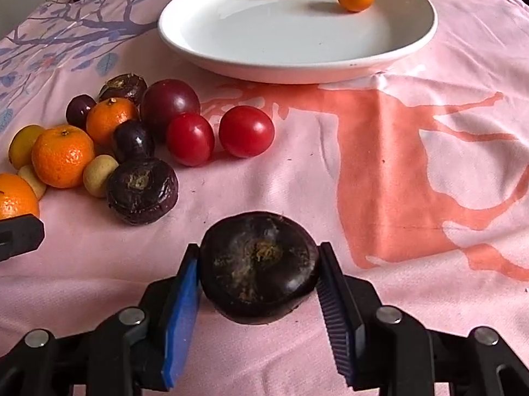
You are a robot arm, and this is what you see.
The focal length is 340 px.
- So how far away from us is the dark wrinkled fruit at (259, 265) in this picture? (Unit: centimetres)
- approximately 10cm
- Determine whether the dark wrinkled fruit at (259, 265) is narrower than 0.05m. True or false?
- true
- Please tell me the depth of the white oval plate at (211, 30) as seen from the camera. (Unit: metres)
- approximately 0.30m
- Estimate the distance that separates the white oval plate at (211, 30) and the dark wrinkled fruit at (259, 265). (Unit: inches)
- approximately 10in
